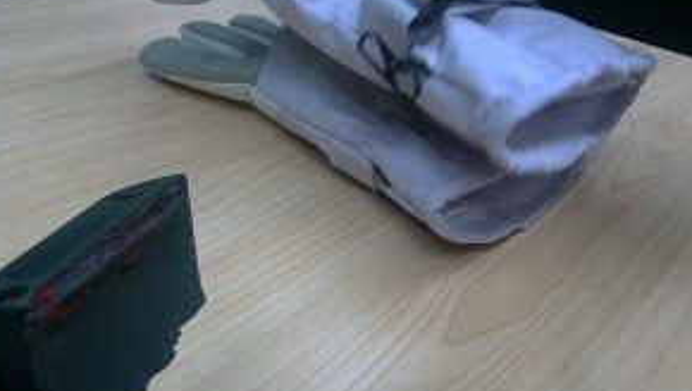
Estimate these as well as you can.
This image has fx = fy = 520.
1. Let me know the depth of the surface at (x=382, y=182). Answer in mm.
Somewhere near 202 millimetres.
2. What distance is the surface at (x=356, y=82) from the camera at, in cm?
About 23.0 centimetres.
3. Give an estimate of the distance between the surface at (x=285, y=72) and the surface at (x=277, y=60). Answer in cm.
0.9 centimetres or so.
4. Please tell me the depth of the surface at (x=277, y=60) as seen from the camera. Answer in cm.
I'd estimate 25.5 centimetres.
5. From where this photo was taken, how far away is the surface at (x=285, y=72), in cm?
Close to 25.1 centimetres.
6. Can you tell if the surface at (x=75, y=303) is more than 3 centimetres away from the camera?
yep
